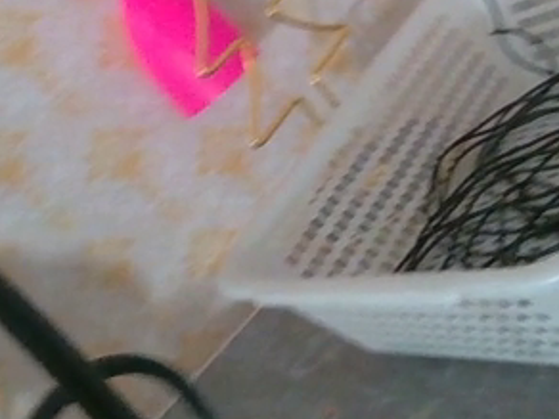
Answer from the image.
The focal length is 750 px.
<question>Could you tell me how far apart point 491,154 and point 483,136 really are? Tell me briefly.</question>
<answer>Around 2.6 cm, point to point.</answer>
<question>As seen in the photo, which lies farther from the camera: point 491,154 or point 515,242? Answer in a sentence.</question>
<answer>Point 491,154 lies farther out.</answer>
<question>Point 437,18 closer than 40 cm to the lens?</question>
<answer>No</answer>
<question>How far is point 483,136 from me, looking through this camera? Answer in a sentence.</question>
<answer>Its depth is about 54.9 cm.</answer>
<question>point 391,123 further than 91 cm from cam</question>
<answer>No</answer>
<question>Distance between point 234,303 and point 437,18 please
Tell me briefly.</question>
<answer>32.0 cm</answer>
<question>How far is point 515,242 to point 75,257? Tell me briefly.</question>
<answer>About 38.0 cm.</answer>
